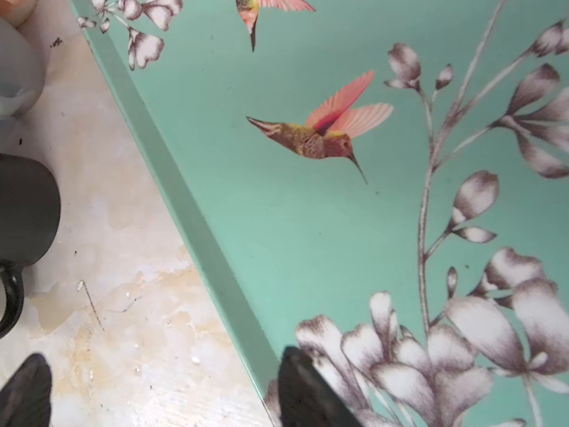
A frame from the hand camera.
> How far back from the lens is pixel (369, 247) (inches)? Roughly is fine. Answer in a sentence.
The camera is separated from pixel (369, 247) by 9 in.
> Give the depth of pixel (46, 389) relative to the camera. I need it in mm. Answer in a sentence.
Looking through the camera, pixel (46, 389) is about 88 mm away.
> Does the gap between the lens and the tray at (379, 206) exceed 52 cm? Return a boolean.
False
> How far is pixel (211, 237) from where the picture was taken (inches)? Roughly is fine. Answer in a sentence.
From the lens, pixel (211, 237) is about 9 in away.
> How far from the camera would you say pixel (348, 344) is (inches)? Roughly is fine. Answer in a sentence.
From where the picture was taken, pixel (348, 344) is about 9 in away.
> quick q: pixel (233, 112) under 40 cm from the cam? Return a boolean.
True
